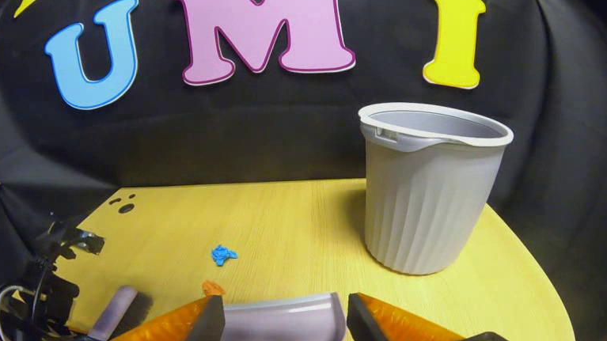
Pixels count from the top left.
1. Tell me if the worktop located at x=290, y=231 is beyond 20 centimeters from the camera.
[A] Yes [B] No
[A] Yes
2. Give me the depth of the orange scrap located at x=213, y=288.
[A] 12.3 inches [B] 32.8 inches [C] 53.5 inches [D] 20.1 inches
[A] 12.3 inches
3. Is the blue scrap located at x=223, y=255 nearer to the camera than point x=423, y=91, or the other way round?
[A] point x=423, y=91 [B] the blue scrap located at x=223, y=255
[B] the blue scrap located at x=223, y=255
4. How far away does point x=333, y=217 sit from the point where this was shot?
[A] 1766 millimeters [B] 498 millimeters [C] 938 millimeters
[B] 498 millimeters
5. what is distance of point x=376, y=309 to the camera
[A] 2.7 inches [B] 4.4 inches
[B] 4.4 inches
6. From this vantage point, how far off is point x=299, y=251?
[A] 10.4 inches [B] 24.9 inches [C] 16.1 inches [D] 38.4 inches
[C] 16.1 inches
